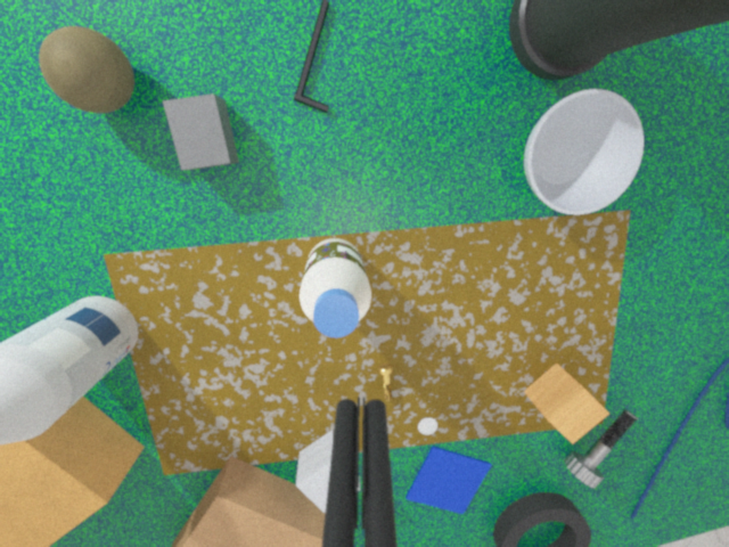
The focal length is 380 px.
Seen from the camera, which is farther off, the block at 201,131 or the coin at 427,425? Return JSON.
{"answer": "coin"}

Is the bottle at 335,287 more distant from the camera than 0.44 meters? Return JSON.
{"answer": false}

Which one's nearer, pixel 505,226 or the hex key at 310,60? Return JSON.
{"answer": "hex key at 310,60"}

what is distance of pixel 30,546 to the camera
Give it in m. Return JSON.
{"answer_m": 0.346}

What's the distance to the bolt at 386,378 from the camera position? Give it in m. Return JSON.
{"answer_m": 0.394}

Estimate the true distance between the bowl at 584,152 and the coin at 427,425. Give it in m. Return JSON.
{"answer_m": 0.321}

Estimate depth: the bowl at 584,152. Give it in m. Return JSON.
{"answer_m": 0.353}

